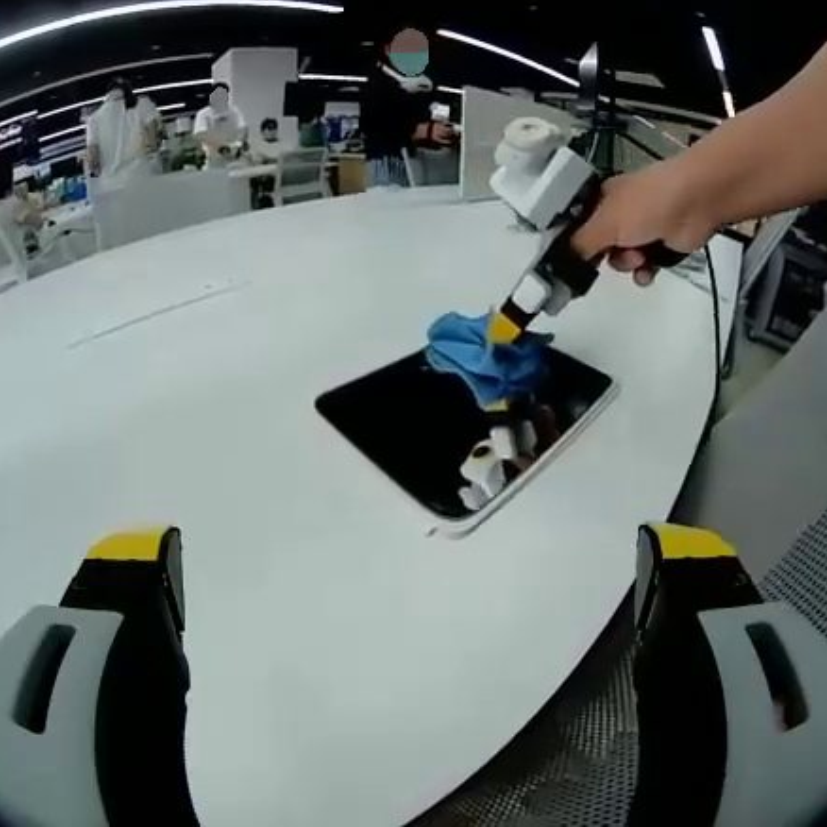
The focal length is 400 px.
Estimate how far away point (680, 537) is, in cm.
8.2
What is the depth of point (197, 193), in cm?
100.5
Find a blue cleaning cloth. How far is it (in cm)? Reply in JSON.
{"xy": [499, 372], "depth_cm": 33.1}
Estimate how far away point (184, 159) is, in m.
2.687
